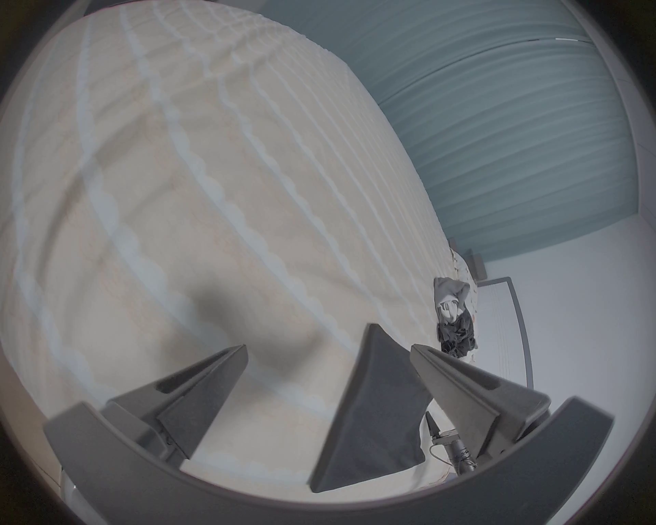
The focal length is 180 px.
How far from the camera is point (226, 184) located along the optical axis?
13.4cm

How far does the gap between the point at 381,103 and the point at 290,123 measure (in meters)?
1.38

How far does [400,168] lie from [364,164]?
15.23 inches

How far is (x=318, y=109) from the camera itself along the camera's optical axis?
28.0cm

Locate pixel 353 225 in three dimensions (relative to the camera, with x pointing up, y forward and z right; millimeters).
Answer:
(55, 258, 39)

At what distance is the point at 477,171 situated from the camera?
1019 millimetres

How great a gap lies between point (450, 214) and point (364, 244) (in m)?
1.54

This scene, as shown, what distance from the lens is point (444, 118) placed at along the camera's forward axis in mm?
910

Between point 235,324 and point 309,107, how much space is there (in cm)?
35.3

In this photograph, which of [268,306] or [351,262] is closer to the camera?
[268,306]

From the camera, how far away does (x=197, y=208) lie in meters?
0.11

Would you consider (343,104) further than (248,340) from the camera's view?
Yes

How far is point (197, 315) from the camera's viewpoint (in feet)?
0.32

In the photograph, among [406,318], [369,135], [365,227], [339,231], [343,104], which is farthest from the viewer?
[369,135]

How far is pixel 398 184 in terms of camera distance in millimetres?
514

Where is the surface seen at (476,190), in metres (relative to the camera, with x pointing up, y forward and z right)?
(0.583, 1.114, 1.211)

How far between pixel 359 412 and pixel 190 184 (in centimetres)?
28.1

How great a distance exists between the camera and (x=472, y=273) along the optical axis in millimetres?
1352

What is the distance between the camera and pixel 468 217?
1.28m

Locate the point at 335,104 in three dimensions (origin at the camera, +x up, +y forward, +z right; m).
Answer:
(0.392, 0.348, 0.020)

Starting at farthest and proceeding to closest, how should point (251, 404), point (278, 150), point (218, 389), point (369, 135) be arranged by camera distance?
point (369, 135)
point (278, 150)
point (251, 404)
point (218, 389)

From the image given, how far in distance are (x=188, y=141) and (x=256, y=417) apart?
0.23 meters

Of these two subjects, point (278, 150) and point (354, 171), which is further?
point (354, 171)
